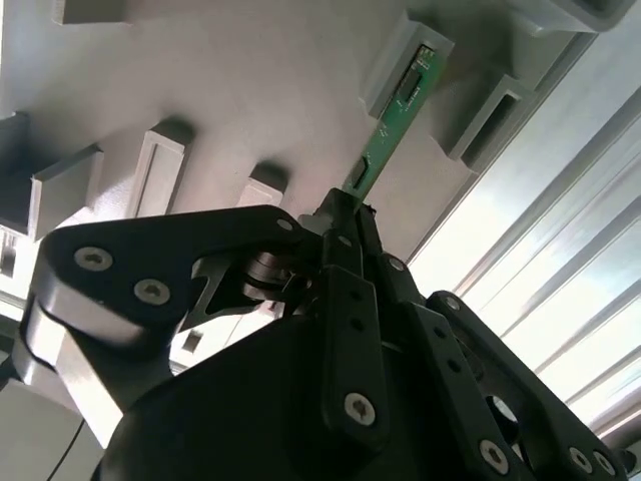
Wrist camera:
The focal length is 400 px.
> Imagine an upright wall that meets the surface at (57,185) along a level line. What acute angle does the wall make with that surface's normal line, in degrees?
87
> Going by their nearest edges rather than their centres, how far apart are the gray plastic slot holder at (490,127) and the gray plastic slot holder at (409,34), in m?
0.02
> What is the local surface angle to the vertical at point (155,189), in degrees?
86
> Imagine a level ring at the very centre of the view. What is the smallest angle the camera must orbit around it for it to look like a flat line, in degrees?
59
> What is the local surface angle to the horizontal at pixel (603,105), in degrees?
0
